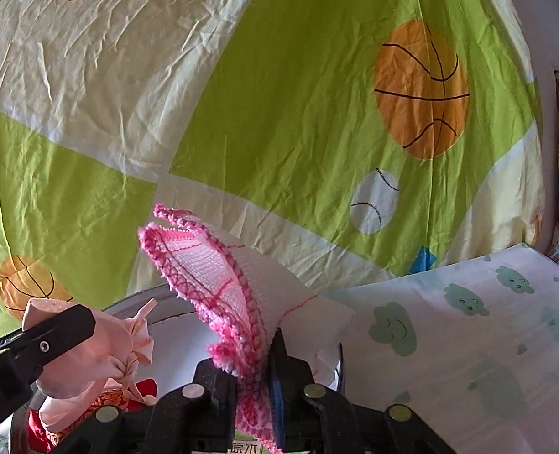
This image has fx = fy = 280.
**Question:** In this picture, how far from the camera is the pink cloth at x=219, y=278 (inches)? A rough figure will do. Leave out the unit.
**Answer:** 4

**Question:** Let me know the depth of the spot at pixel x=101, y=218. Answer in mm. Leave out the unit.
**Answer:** 254

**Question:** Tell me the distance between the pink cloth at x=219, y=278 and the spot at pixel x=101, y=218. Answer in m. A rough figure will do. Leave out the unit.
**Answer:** 0.23

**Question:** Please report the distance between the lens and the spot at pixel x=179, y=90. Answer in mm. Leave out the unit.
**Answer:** 224

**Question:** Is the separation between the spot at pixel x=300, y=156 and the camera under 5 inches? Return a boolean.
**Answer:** false

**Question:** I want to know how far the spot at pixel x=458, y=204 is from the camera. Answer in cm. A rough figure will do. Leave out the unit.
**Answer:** 30

